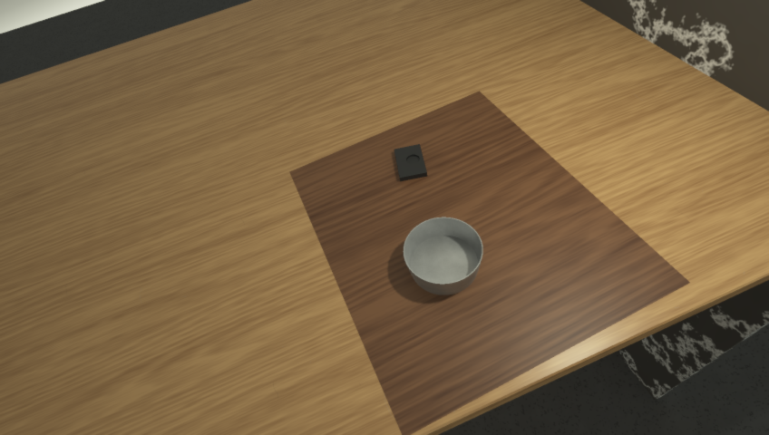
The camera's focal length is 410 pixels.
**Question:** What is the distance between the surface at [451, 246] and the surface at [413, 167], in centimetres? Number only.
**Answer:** 15.6

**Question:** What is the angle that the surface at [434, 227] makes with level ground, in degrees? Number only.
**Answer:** 83

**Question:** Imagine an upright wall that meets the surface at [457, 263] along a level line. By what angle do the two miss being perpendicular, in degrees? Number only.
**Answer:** 0

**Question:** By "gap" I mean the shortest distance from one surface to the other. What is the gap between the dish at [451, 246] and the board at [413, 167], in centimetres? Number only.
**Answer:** 11.3

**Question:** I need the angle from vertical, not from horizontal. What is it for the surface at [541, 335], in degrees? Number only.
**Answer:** 90

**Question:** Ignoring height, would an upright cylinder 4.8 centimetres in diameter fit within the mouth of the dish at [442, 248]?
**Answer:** yes

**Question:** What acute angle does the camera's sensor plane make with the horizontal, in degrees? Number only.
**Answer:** 38

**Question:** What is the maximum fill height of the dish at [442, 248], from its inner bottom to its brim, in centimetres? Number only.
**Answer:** 3.4

